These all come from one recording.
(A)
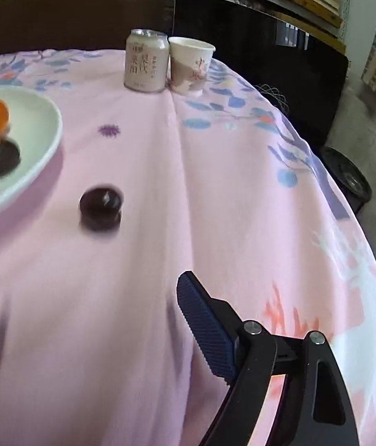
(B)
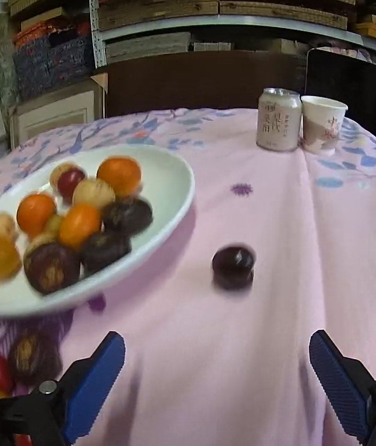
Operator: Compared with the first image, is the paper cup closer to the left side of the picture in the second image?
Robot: No
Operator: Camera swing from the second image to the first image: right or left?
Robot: Right
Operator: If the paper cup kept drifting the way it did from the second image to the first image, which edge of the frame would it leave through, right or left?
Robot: Left
